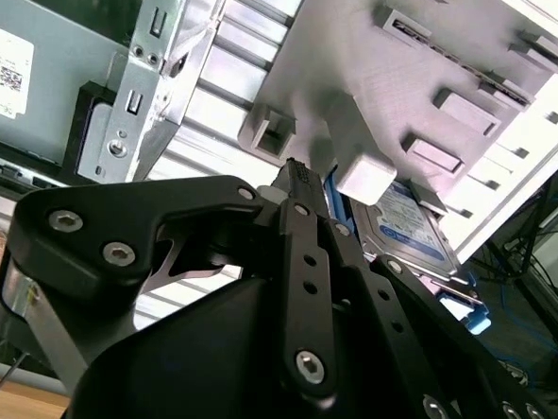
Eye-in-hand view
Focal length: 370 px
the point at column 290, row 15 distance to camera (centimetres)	30.2
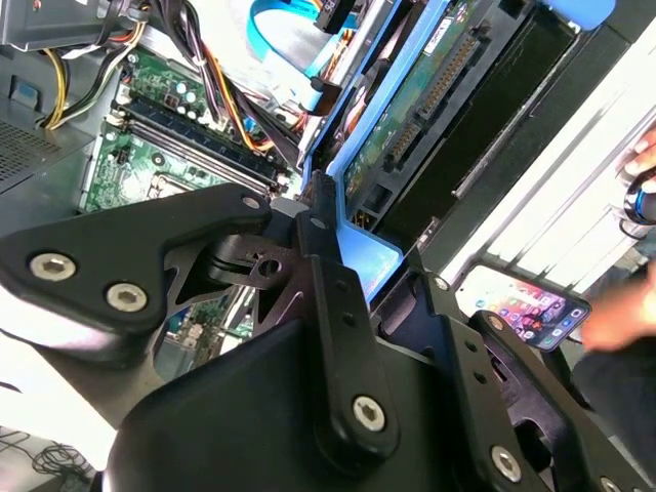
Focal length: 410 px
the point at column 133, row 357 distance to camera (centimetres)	6.6
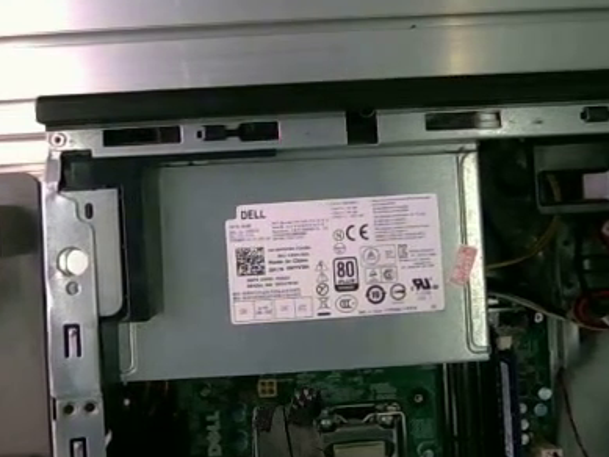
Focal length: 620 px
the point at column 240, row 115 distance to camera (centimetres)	20.8
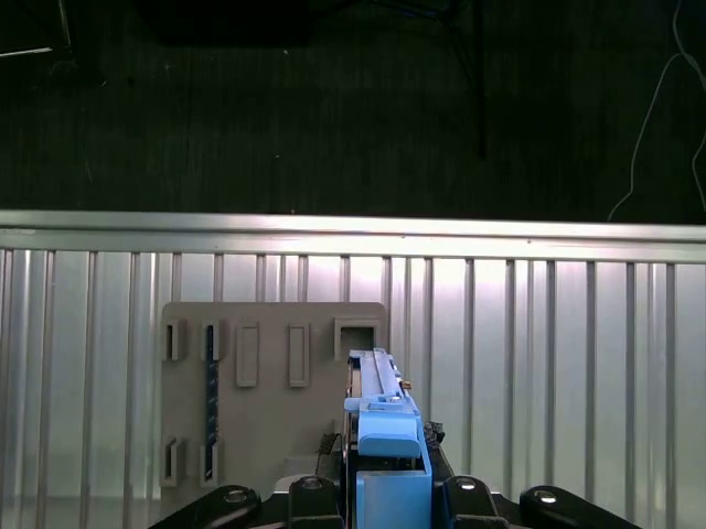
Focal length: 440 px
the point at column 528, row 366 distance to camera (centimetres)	41.5
